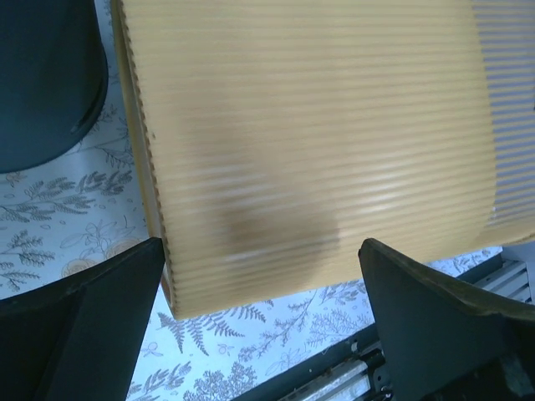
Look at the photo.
Moving straight along its axis, the tool tip reaches the level of the large container at (53,58) after 9cm.
The TCP must translate sideways to align with the large container at (53,58), by 11cm left.
